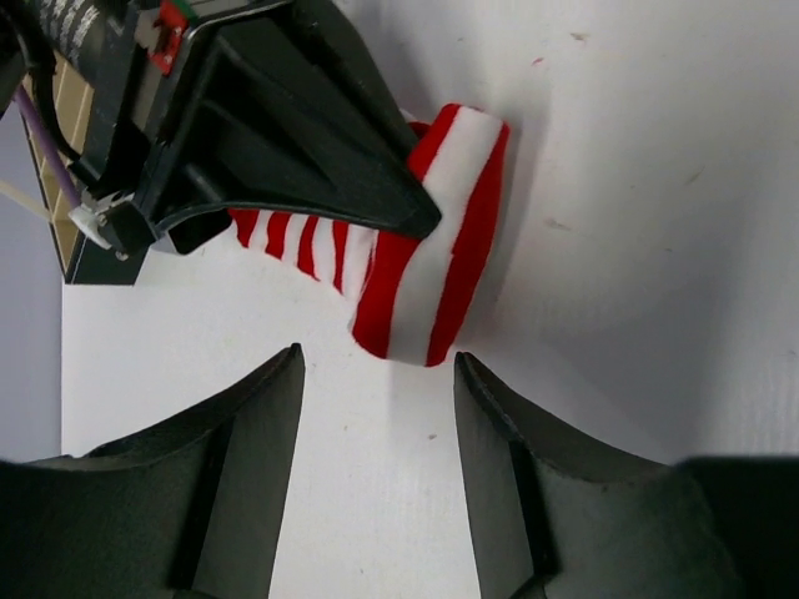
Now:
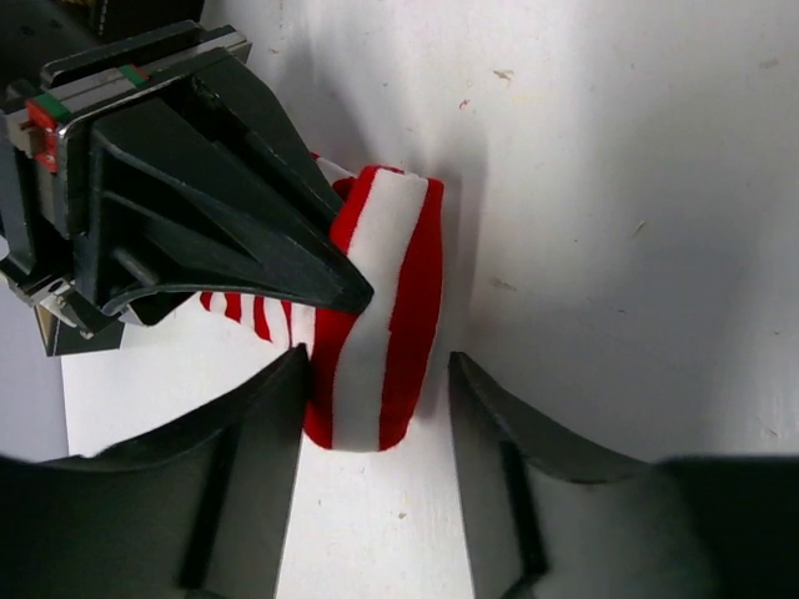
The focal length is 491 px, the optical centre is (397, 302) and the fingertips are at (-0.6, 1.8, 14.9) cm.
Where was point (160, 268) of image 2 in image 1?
[228, 187]
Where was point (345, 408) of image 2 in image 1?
[403, 320]
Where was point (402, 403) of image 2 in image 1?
[454, 323]
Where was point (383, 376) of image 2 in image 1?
[441, 295]
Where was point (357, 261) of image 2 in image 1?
[430, 188]
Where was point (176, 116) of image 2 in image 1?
[284, 36]
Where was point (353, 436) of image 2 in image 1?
[406, 348]
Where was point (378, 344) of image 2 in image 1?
[440, 266]
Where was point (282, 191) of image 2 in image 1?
[370, 119]
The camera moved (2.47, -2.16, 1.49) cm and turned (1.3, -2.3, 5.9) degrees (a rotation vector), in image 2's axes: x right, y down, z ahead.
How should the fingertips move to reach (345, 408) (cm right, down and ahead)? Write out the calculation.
In image 1: (403, 320)
Lens distortion: small
With the camera's turn undone = (403, 320) rotated by (-1.3, 2.3, -5.9) degrees = (425, 329)
Disparity in x = 425 - 345 = 80 px
Pixels from centre = 425 - 397 = 28 px
Depth = (focal length · move right - pixels from centre · move ahead) / disparity = (491 · 2.47 - 28 · 1.49) / 80 = (1212.77 - 41.72) / 80 = 1171.05 / 80 = 14.6 cm
Right of the camera = (x - centre x) · depth / focal length = (345 - 397) · 14.6 / 491 = -1.5 cm
Down from the camera = (y - centre y) · depth / focal length = (408 - 302) · 14.6 / 491 = 3.2 cm
Offset = (right, down, depth) - fingertips = (-1.5, 3.2, 14.6) - (-0.6, 1.8, 14.9) = (-0.9, 1.4, -0.3) cm
Between the fingers? yes
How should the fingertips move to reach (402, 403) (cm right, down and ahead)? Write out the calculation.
In image 1: (454, 323)
Lens distortion: small
With the camera's turn undone = (454, 323) rotated by (-1.3, 2.3, -5.9) degrees = (477, 327)
Disparity in y = 327 - 403 = -76 px
Pixels from centre = 327 - 302 = 25 px
Depth = (focal length · move down - pixels from centre · move ahead) / disparity = (491 · (-2.16) - 25 · 1.49) / (-76) = (-1060.56 - 37.25) / (-76) = -1097.81 / (-76) = 14.4 cm
Right of the camera = (x - centre x) · depth / focal length = (402 - 397) · 14.4 / 491 = 0.1 cm
Down from the camera = (y - centre y) · depth / focal length = (403 - 302) · 14.4 / 491 = 3.0 cm
Offset = (right, down, depth) - fingertips = (0.1, 3.0, 14.4) - (-0.6, 1.8, 14.9) = (0.7, 1.2, -0.5) cm
Between the fingers? yes
